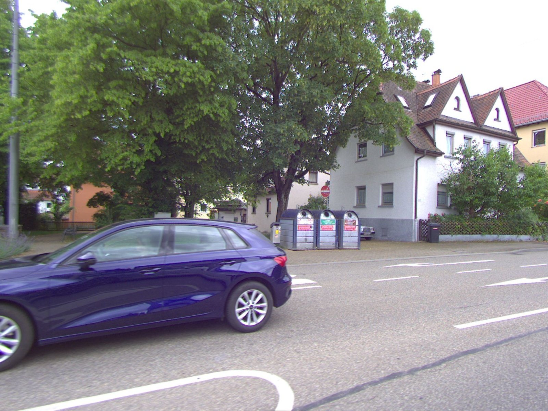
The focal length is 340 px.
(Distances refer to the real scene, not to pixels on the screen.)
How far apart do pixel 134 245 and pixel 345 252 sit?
1000 centimetres

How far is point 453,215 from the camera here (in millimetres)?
19028

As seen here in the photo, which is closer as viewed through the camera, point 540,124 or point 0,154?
point 0,154

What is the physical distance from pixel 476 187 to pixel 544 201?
19.6ft

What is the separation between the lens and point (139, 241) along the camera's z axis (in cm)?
417

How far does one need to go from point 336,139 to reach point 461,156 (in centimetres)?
737

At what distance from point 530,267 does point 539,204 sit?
1464cm

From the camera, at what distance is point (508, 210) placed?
2046 cm

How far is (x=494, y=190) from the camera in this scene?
19.5 meters

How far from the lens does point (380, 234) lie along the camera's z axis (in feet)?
70.5

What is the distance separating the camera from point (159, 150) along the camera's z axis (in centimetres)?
1442

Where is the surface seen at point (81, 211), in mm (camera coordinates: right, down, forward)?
(-22639, 631, 40109)

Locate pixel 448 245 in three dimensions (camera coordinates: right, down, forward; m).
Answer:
(8.58, 1.87, 16.42)

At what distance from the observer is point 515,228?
759 inches

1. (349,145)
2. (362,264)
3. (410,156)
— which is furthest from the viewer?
(349,145)

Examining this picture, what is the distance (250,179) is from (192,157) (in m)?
6.20

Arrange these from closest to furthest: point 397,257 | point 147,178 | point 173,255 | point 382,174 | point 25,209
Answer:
point 173,255 < point 397,257 < point 147,178 < point 382,174 < point 25,209

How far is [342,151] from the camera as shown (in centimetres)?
2546

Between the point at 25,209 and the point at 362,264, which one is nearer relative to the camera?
the point at 362,264

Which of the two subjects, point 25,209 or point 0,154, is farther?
point 25,209

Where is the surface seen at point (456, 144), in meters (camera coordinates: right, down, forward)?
(11.61, -3.74, 21.22)

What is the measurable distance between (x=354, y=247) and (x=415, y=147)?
782cm

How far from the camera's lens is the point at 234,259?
4.44m
